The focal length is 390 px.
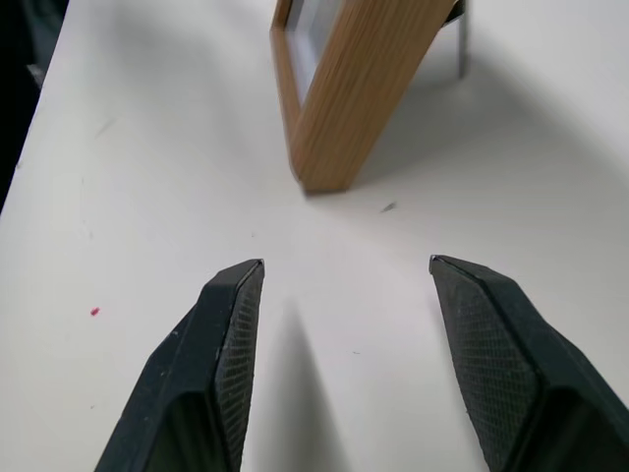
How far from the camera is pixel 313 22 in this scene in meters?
0.18

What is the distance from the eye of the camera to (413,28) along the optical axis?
11.9 centimetres

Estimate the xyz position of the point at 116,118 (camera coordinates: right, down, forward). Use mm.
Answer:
(-106, -64, 208)

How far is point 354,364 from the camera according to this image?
0.12 metres

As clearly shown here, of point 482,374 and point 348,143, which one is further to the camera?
point 348,143

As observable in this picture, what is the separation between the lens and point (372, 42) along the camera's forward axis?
12.2 centimetres

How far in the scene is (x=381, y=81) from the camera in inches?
5.19

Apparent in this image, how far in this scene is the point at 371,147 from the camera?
0.495ft

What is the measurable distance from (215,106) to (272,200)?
3.05 inches

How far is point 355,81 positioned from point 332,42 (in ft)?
0.05

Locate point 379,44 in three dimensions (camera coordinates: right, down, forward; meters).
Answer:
(0.022, -0.061, 0.122)

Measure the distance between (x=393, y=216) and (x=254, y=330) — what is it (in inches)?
3.23

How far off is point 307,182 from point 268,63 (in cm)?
10.9

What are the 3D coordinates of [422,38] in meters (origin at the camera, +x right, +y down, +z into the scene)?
(0.036, -0.063, 0.122)

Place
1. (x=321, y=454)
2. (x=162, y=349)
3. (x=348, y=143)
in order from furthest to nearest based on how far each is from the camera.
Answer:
1. (x=348, y=143)
2. (x=321, y=454)
3. (x=162, y=349)

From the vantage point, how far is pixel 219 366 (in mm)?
62

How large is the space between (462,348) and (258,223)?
98mm

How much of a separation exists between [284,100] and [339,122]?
0.05 meters

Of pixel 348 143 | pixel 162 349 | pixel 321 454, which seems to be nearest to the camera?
pixel 162 349

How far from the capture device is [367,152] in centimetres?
15.3

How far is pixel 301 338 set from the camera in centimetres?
12.7

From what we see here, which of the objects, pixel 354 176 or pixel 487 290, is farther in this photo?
pixel 354 176

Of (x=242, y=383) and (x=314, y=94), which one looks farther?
(x=314, y=94)
